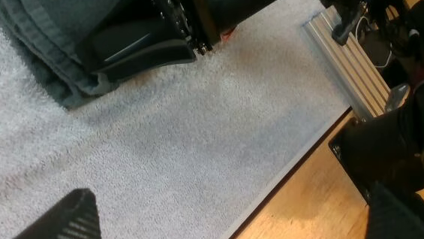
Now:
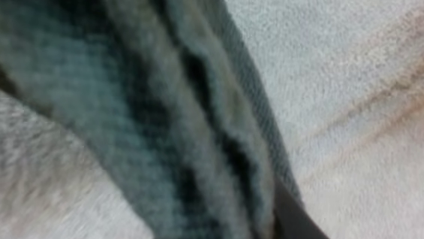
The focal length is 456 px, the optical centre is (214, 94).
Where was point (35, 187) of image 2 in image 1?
out of view
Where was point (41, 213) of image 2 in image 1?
out of view
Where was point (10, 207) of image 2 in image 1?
out of view
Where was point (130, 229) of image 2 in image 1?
out of view
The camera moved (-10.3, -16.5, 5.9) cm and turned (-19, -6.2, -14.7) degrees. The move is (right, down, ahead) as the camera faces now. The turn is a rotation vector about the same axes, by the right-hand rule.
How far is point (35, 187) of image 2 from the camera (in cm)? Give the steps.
Match in image 1: out of view, so can't triangulate
Depth: about 22.0 cm
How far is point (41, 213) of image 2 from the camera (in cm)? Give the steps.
Match in image 1: out of view, so can't triangulate
Depth: about 22.2 cm
